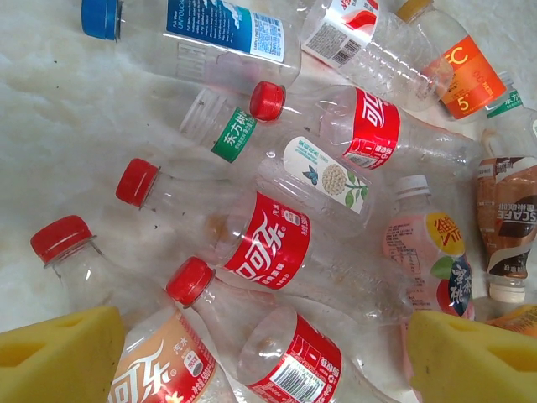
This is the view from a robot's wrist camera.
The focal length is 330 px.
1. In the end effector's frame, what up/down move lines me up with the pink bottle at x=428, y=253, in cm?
down 8.8 cm
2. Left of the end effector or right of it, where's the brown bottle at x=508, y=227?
right
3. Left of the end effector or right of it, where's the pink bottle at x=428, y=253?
right
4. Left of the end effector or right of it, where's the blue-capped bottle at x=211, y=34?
left
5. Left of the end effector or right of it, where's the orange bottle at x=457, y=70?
right
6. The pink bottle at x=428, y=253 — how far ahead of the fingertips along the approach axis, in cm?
16.5 cm
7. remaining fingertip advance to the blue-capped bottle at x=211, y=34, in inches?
7.7 in
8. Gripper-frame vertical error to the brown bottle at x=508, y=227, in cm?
down 11.1 cm
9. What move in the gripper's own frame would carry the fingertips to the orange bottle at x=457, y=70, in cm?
right 21.5 cm / up 4.6 cm / forward 32.6 cm
